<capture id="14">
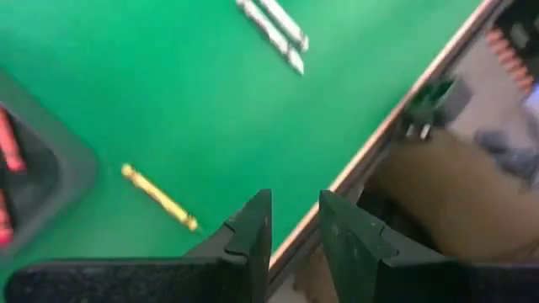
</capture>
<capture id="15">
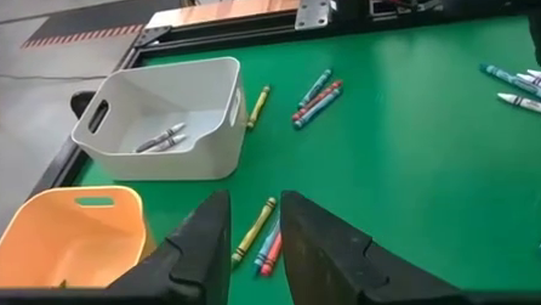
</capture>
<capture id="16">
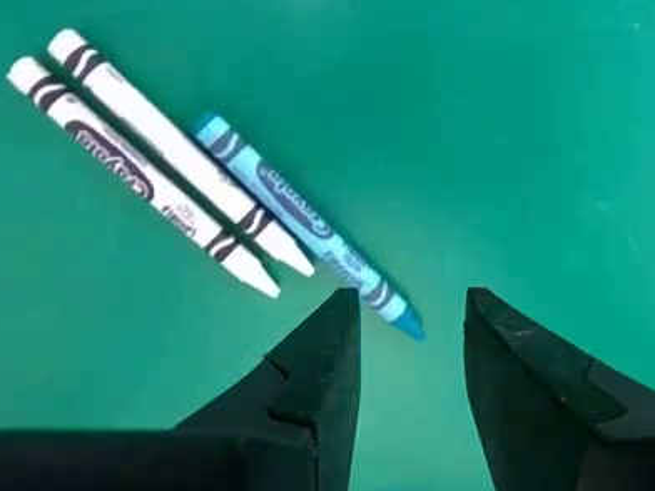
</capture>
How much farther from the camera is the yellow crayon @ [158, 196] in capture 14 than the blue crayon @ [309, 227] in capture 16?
0.083 meters
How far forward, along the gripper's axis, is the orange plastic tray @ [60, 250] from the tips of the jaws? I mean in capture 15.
0.268 meters
